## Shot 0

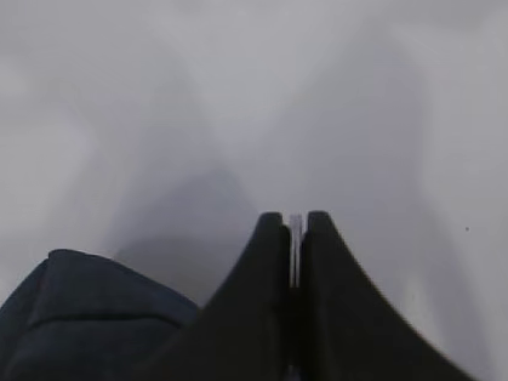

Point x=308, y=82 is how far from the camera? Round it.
25 centimetres.
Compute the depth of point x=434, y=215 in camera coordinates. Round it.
24 centimetres.
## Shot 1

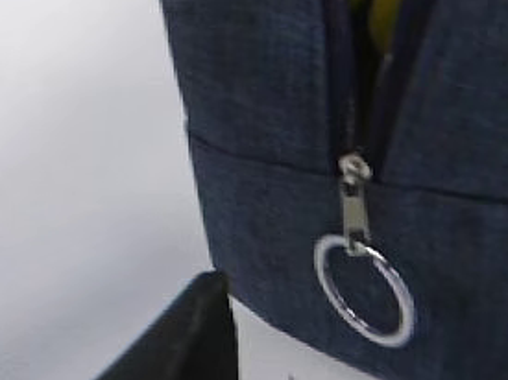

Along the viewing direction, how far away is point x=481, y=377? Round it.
23 centimetres.
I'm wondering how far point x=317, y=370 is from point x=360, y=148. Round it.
12 centimetres.
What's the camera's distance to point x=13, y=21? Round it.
46 centimetres.
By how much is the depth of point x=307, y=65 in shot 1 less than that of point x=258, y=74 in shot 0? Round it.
7 centimetres.
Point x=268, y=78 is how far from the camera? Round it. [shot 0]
26 centimetres.
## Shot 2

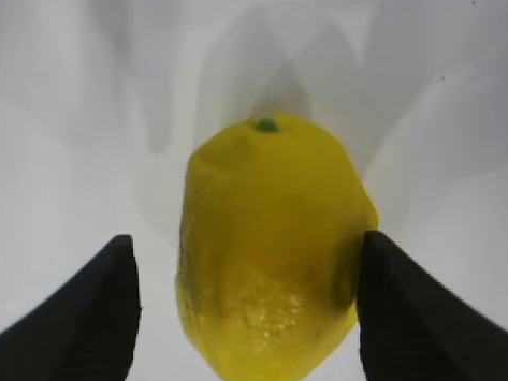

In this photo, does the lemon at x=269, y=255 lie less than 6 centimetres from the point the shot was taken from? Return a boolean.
False
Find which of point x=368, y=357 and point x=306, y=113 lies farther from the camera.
Point x=306, y=113.
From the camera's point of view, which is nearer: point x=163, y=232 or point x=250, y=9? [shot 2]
Point x=250, y=9.
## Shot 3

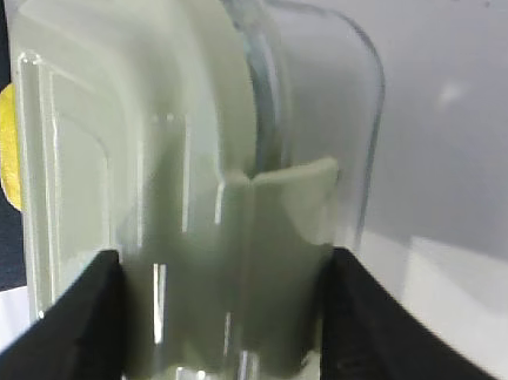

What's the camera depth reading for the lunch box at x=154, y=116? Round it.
9 centimetres.
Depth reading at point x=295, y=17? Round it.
15 centimetres.
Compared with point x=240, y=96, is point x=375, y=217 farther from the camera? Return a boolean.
True
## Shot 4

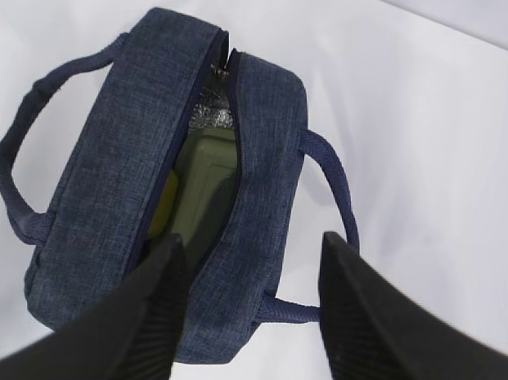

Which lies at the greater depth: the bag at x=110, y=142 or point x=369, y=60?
Point x=369, y=60.
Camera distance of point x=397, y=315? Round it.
8 centimetres.
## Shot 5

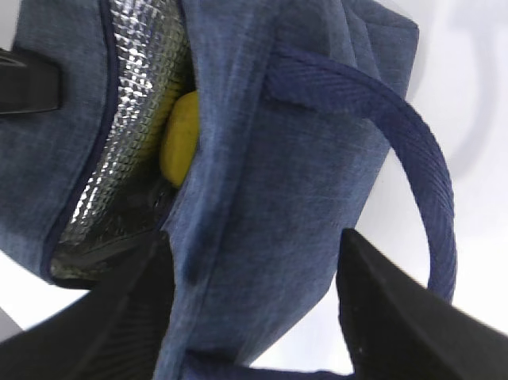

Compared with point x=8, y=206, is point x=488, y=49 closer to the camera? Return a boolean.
False
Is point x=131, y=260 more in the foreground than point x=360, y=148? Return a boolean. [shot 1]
False
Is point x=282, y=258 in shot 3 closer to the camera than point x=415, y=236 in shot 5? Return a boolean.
True
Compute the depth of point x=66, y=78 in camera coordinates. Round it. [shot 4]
28 centimetres.
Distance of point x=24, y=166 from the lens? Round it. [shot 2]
16 centimetres.
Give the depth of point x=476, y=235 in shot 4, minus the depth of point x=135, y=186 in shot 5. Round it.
20 centimetres.
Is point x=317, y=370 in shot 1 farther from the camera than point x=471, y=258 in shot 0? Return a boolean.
True
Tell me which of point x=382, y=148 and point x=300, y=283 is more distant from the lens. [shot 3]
Point x=382, y=148.
